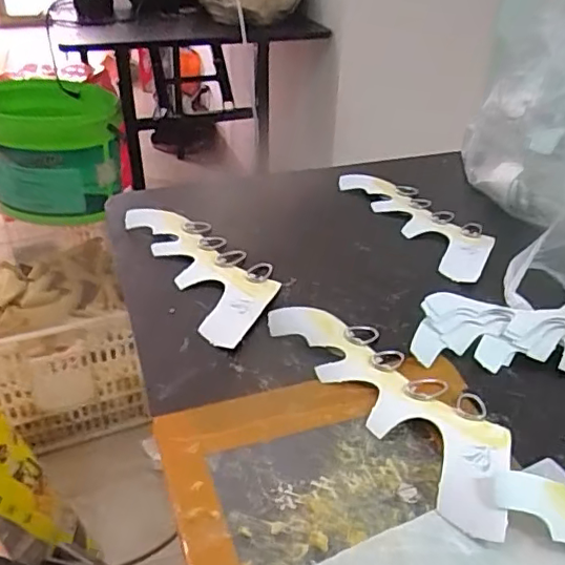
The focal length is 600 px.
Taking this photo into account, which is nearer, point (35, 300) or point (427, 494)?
point (427, 494)

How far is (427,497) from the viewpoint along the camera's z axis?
35.4cm

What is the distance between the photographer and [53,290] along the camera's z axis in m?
1.535

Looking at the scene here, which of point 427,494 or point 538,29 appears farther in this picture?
point 538,29

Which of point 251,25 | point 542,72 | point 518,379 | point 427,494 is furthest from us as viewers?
point 251,25

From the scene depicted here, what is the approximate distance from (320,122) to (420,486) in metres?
1.322

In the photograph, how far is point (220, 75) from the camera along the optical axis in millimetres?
1539

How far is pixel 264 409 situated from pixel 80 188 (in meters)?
1.109

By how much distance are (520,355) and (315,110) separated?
119.5cm

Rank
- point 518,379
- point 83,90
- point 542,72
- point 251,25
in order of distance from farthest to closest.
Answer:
1. point 83,90
2. point 251,25
3. point 542,72
4. point 518,379

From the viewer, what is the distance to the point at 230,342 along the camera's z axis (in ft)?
1.520

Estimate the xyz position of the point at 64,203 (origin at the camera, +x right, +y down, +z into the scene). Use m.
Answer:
(-0.513, -0.187, 1.405)

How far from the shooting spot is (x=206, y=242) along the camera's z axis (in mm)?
590

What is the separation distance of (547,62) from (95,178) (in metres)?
1.063

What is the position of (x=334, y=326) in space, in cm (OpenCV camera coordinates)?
(4.2, 3.5, 47.7)

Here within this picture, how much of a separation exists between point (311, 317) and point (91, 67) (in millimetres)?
1922

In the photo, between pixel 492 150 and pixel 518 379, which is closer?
pixel 518 379

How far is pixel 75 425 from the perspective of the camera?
1284 millimetres

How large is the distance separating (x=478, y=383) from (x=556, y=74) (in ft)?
1.100

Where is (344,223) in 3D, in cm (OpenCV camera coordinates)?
(6.8, -6.4, 64.6)

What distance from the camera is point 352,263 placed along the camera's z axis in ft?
1.875

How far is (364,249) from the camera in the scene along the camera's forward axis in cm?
59.4

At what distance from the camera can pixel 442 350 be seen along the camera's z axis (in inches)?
18.12
